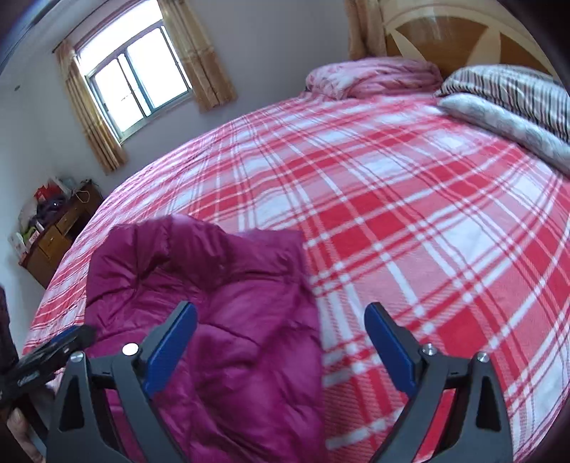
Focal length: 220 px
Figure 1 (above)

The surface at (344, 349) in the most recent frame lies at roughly 0.129 metres from the camera.
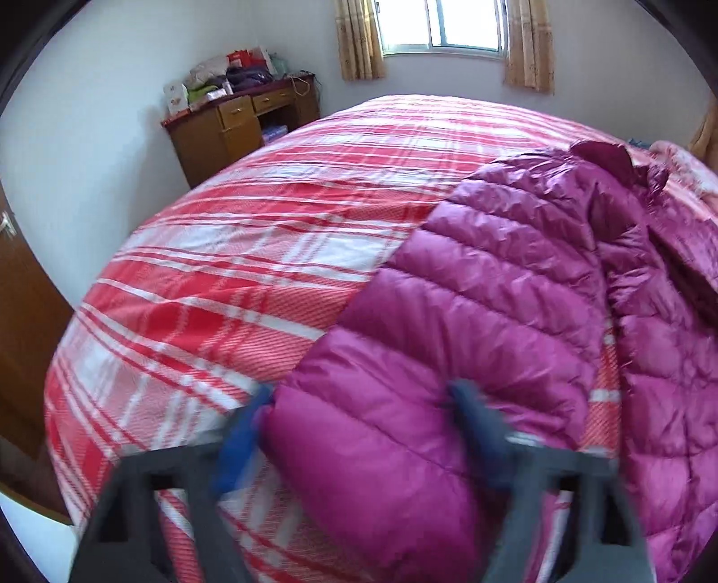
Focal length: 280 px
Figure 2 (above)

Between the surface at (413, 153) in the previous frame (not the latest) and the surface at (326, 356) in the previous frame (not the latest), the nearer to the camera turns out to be the surface at (326, 356) in the previous frame (not the latest).
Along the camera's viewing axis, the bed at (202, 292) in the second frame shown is 0.175 metres out.
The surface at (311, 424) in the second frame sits 0.097 metres from the camera.
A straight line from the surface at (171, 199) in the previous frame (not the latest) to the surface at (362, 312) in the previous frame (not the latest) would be 0.469 metres long.
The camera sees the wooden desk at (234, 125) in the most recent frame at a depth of 1.257 metres.
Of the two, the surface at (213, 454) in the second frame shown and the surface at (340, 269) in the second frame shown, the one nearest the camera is the surface at (213, 454) in the second frame shown.
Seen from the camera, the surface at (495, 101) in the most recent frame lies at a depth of 1.446 metres.
